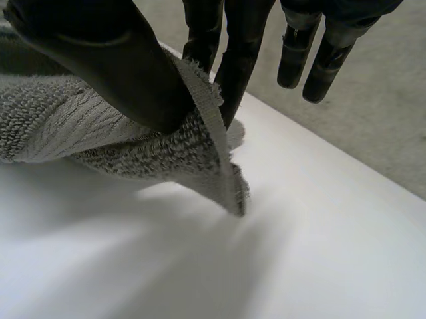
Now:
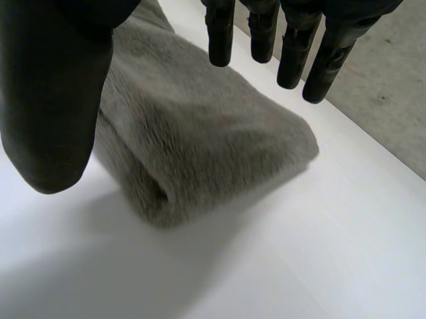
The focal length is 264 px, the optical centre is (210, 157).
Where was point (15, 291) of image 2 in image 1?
out of view
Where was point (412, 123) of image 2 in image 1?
[357, 121]
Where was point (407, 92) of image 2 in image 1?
[347, 94]
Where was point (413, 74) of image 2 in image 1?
[348, 79]
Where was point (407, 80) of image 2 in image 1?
[344, 84]
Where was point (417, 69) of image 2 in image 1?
[350, 74]
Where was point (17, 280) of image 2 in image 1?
out of view
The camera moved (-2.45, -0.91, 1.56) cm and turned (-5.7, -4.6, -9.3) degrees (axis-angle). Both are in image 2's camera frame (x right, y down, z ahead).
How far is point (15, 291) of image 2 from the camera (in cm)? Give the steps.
In image 1: out of view, so can't triangulate
Depth ≈ 18.9 cm
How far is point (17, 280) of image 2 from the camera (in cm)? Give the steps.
In image 1: out of view, so can't triangulate
Depth ≈ 19.1 cm
